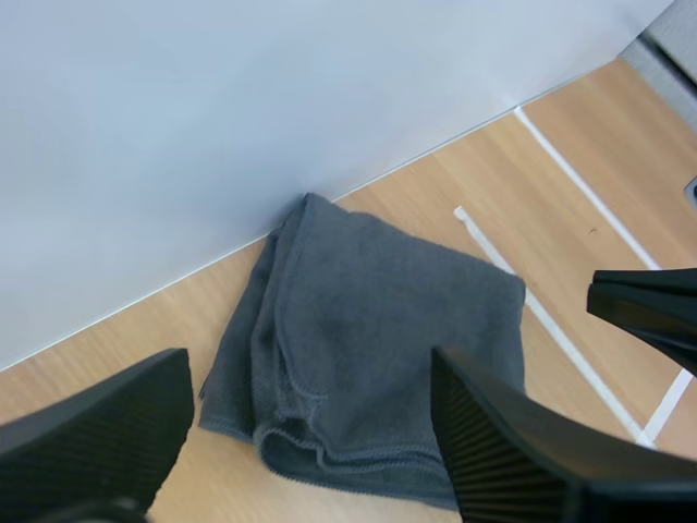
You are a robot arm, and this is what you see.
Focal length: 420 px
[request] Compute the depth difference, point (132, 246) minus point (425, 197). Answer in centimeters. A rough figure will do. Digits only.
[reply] -17
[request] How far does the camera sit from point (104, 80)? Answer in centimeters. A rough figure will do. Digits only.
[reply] 11
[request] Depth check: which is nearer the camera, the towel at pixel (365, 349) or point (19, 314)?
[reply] point (19, 314)
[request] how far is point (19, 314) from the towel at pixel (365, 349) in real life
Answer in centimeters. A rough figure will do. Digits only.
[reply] 19
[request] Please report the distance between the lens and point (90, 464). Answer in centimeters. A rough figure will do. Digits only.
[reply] 7
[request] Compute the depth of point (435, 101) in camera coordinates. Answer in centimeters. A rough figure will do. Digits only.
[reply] 29
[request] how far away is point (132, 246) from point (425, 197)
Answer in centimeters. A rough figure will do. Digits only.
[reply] 24
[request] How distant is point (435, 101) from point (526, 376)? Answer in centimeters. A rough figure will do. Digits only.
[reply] 22
